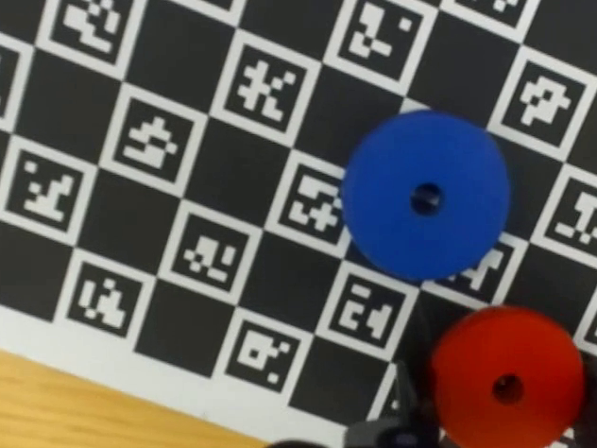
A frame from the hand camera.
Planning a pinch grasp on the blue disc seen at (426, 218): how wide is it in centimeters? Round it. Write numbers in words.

Four centimetres.

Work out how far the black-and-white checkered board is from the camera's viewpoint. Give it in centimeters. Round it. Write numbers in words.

Sixteen centimetres.

